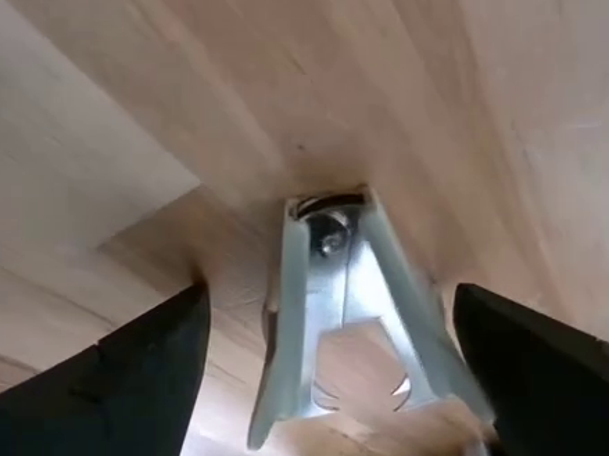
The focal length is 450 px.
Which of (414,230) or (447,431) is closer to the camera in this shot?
(414,230)

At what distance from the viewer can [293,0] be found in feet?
0.199

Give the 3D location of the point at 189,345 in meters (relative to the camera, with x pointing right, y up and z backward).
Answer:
(-0.023, -0.023, -0.089)

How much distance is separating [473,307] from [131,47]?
81 millimetres

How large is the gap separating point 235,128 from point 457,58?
0.119 feet

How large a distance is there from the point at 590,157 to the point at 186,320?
0.083 m

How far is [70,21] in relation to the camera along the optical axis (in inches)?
2.35

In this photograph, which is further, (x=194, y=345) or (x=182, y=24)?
(x=194, y=345)

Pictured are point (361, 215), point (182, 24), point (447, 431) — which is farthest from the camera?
point (447, 431)

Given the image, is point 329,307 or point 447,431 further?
point 447,431

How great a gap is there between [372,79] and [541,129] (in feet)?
0.109

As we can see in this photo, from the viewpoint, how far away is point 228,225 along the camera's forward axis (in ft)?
0.295

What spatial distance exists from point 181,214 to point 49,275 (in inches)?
1.40

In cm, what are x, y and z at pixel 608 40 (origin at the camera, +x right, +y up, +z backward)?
(4.6, 2.8, -6.8)

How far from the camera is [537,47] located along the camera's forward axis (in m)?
0.069

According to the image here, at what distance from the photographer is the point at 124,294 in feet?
0.337

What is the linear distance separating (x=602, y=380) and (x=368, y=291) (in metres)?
0.046

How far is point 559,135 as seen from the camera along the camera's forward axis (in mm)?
81

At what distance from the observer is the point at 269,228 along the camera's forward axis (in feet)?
0.300

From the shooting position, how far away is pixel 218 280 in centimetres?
10.2

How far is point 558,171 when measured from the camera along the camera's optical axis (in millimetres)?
87

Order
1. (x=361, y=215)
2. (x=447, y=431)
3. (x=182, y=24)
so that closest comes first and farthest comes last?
(x=182, y=24)
(x=361, y=215)
(x=447, y=431)

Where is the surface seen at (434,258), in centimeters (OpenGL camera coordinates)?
(3.0, -0.7, -10.3)
